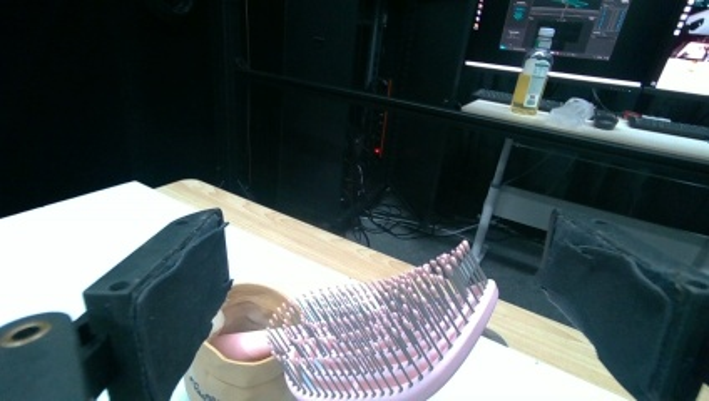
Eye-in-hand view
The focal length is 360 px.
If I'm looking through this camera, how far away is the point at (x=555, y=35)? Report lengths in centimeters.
127
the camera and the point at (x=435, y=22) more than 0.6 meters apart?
Yes
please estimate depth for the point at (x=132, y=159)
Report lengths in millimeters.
1232
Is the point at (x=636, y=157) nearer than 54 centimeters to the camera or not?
No
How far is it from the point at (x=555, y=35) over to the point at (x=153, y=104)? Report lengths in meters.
1.42
